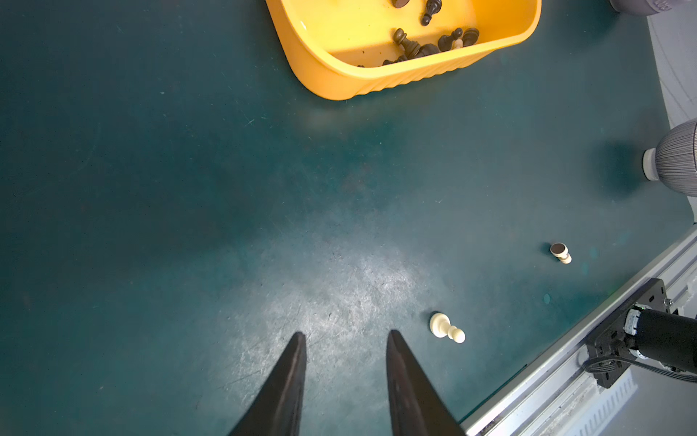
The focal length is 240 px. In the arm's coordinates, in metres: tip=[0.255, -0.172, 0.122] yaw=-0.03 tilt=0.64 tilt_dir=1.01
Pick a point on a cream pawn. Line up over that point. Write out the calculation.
Cream pawn: pixel (446, 330)
Going straight down, the gripper lands at: (297, 288)
Offset right in the image ≈ 0.138 m
Offset up in the image ≈ -0.044 m
Image right, in the arm's axes = (cos(yaw), sin(yaw)) = (cos(-0.03), sin(-0.03)) = (1.000, -0.030)
Image up, in the arm's axes = (-sin(yaw), cos(yaw)) = (0.030, 1.000)
Move = offset right × image right + offset up × image up = 0.138 × (1.000, -0.030) + (-0.044) × (0.030, 1.000) = (0.137, -0.048) m
Goal = tip + move = (0.255, -0.172) + (0.137, -0.048) = (0.392, -0.220) m
Length of the move = √(0.137² + (-0.048)²) = 0.145 m
Lined up before the move (within 0.02 m)? 0.145 ≥ 0.02, so no
